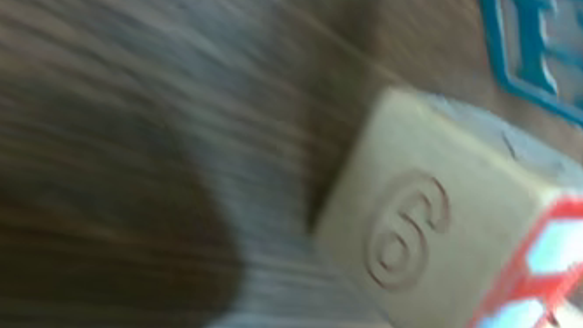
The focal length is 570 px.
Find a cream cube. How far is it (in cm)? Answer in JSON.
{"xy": [470, 221], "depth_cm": 7.3}
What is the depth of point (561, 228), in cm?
7.3
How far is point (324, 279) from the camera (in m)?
0.11
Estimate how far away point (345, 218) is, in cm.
8.9
